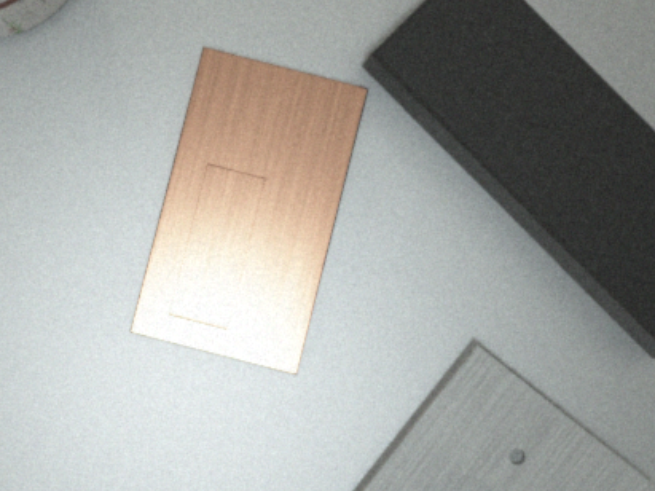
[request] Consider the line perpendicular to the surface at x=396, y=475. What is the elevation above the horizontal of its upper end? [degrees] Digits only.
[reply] 90
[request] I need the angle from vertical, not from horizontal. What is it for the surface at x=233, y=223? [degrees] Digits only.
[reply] 90
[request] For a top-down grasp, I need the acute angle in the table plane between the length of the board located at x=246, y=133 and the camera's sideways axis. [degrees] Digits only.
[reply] 76
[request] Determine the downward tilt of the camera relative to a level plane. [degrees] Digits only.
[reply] 86
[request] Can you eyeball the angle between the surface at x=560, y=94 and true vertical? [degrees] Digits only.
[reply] 90
